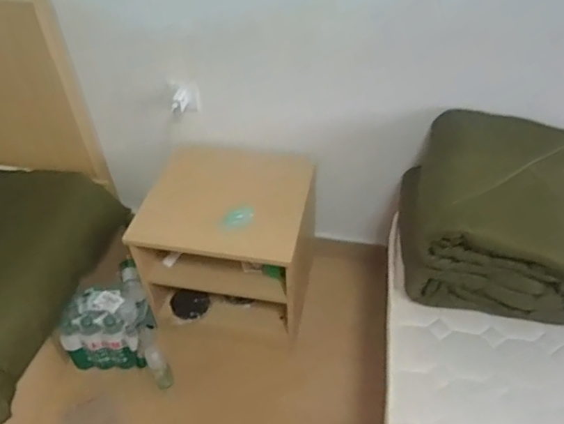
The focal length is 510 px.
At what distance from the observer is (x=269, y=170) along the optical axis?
169.5cm

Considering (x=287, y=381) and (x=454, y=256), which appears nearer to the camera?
(x=454, y=256)

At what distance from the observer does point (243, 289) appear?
1.741 m

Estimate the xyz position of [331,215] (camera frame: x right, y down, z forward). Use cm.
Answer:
(18.5, 1.2, 188.1)

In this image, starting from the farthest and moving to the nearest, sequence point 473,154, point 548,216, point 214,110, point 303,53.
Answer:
point 214,110 → point 303,53 → point 473,154 → point 548,216

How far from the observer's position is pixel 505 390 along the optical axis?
1.253m

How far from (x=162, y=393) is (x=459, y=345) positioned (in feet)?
3.231

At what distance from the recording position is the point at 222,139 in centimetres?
202.7

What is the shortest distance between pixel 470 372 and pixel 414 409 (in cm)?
19.8

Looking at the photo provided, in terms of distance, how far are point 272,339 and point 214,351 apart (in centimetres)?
20.6

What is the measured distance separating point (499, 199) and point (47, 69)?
5.174ft

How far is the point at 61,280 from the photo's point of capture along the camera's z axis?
167.0cm

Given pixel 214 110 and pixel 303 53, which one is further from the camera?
pixel 214 110

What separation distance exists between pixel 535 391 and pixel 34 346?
1.354 meters

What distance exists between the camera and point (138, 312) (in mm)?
1746

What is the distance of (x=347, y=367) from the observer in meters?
1.783

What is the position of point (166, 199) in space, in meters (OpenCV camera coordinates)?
(-0.370, -0.041, 1.629)

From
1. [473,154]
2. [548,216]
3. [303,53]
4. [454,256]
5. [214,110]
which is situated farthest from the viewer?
[214,110]

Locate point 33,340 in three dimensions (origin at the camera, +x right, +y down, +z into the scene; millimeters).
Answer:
(-705, 364, 1438)

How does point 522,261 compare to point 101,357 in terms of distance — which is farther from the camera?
point 101,357

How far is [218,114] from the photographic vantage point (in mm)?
2045

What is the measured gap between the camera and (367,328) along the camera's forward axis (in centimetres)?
180.0

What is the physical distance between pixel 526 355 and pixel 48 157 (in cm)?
187.2
